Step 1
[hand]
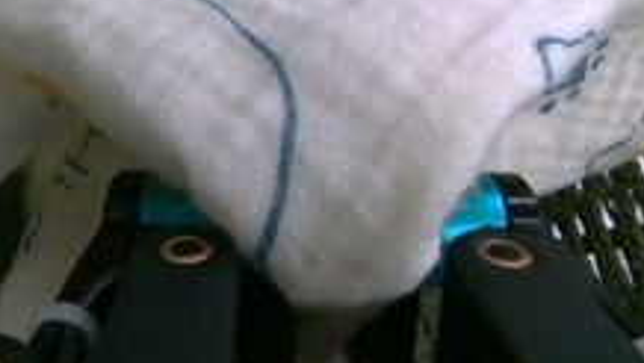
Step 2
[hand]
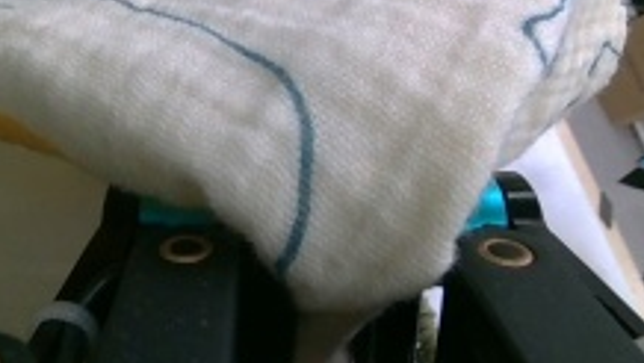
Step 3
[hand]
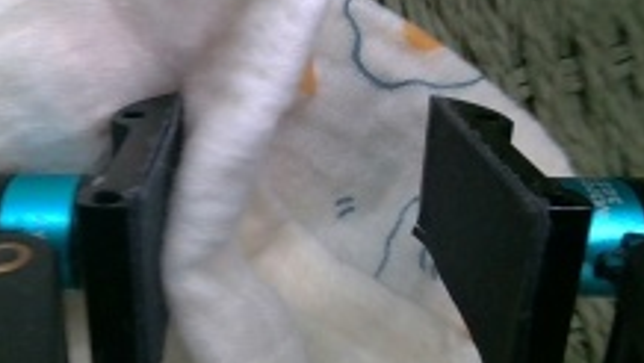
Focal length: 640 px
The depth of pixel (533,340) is 7.7 centimeters.
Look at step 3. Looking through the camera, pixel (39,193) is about 7.7 centimeters away.
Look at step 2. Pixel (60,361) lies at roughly 6.0 centimeters from the camera.
